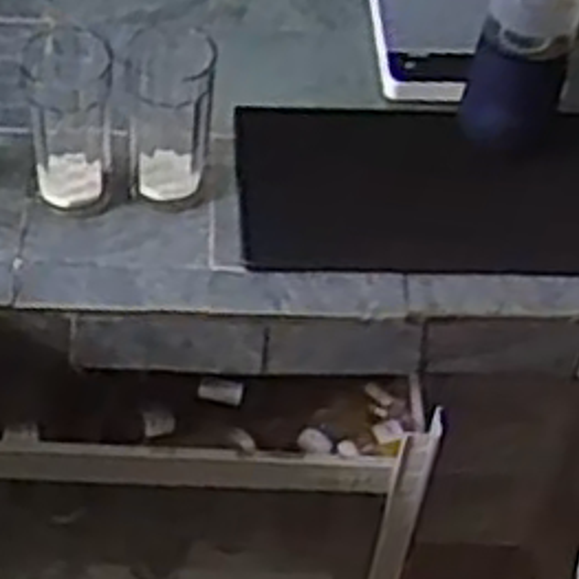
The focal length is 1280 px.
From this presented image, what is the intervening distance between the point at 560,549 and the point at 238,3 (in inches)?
35.15

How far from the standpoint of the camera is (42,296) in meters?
0.953

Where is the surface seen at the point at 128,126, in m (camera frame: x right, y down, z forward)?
(-0.135, -0.137, 1.076)

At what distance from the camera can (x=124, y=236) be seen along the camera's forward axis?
1.001 meters

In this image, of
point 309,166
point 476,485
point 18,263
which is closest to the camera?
point 18,263

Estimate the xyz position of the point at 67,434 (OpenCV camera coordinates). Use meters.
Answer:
(-0.195, 0.128, 1.116)

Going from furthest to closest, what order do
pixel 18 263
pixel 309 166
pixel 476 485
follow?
pixel 476 485, pixel 309 166, pixel 18 263

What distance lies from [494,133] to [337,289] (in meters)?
0.207

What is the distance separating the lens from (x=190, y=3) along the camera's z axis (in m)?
1.192

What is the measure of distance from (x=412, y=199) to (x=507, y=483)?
73.3 cm

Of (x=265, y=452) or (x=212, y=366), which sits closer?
(x=212, y=366)

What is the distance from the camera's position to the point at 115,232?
1.001 metres

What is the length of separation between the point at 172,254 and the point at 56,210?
9.9cm

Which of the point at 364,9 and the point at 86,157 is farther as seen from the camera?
the point at 364,9

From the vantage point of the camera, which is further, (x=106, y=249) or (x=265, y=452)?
(x=265, y=452)

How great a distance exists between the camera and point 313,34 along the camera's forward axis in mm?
1164

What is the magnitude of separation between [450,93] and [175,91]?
0.942 feet

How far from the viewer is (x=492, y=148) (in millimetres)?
1082

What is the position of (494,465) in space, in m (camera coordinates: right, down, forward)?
(0.267, 0.231, 1.705)

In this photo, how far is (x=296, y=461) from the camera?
114.5 centimetres

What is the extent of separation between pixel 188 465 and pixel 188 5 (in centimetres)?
42.4

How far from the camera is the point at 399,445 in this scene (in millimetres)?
1132

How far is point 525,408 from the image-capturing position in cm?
151.4
